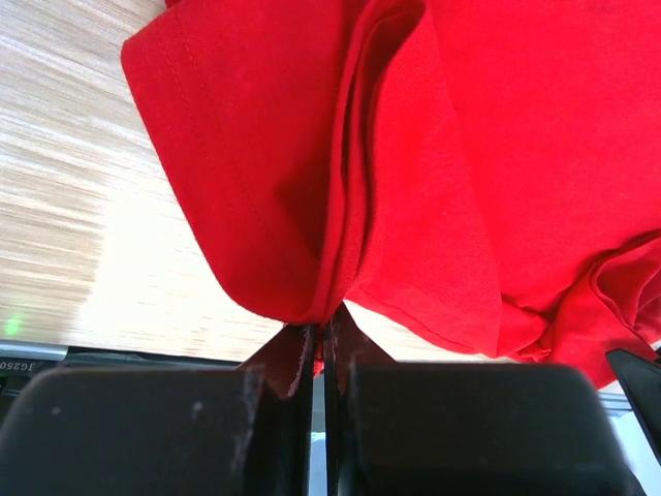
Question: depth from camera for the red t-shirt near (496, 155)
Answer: 20.4 centimeters.

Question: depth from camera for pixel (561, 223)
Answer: 25.4 centimeters.

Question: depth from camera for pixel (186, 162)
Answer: 14.2 centimeters.

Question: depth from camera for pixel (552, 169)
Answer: 21.9 centimeters.

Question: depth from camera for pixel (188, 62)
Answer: 12.9 centimeters.

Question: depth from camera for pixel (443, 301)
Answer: 23.9 centimeters.

